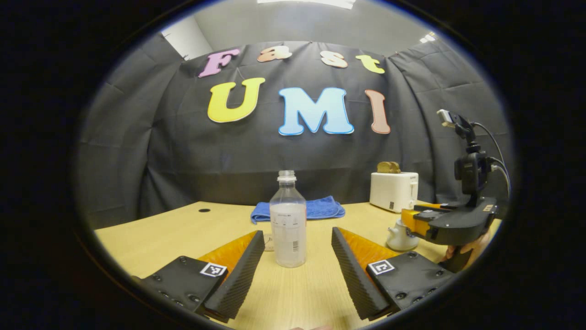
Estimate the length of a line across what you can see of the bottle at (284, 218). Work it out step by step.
Physical size: about 5.8 cm
Opposite edges: (270, 218), (306, 218)
Apparent size = 306 - 270 = 36 px
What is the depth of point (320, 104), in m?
0.68
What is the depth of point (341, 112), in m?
0.69
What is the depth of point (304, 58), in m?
0.71
